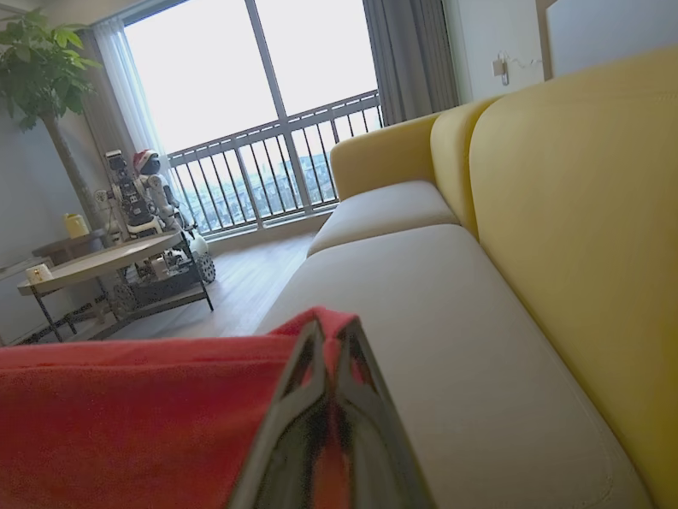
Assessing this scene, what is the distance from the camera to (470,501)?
14.85 inches

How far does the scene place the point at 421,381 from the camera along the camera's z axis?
0.532 metres

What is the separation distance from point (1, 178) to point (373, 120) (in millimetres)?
2761

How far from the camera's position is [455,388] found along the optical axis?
0.498 m

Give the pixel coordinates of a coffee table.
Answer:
(103, 265)

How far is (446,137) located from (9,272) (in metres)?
2.354

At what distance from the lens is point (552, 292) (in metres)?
0.695

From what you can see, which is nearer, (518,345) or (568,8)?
(518,345)

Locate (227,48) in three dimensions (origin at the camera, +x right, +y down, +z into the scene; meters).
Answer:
(-0.944, -1.739, 3.724)

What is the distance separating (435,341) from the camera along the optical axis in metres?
0.621

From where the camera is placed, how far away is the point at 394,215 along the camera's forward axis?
1645 millimetres

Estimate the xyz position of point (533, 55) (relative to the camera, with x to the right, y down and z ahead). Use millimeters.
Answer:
(683, -696, 1563)

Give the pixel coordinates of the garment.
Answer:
[78,433]

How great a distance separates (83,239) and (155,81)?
1.838m

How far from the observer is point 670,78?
0.406 meters

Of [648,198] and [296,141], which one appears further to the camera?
[296,141]

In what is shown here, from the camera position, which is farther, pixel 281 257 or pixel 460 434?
pixel 281 257

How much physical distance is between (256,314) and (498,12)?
1712 mm

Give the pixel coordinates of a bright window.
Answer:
(257, 66)

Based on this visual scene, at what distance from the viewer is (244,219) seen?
13.374ft
